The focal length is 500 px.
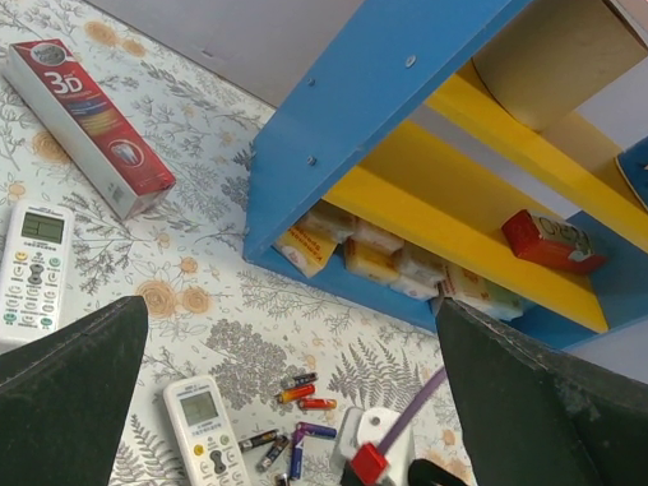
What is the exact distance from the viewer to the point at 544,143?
1.623 feet

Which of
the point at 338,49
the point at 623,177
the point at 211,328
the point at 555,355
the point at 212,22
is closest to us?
the point at 555,355

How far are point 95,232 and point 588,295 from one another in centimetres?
65.0

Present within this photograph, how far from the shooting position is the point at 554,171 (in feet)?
1.53

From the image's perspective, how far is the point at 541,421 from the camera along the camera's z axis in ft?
0.29

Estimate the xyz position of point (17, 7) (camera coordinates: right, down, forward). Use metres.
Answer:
(-0.342, -0.263, 0.538)

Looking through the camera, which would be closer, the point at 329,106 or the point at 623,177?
the point at 329,106

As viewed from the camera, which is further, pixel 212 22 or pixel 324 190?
pixel 212 22

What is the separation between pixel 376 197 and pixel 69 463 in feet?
1.44

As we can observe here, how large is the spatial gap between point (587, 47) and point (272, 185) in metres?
0.32

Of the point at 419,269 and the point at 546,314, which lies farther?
the point at 546,314

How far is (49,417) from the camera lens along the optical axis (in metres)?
0.09

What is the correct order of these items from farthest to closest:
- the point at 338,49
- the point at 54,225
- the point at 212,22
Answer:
the point at 212,22, the point at 338,49, the point at 54,225

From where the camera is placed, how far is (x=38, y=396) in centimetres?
8.6

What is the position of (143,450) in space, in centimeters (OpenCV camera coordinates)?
(-14.3, 16.5, 38.5)

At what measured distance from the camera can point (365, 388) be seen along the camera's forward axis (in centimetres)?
56.7

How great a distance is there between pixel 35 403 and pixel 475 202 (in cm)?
61.8

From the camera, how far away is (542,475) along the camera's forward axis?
8.9 centimetres

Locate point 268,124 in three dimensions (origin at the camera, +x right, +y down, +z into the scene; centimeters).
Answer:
(-7.0, -14.9, 63.1)

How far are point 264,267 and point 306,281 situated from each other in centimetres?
5.6

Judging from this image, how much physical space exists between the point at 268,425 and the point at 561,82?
0.41 m

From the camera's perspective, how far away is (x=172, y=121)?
59.5cm

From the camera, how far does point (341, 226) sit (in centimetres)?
58.5
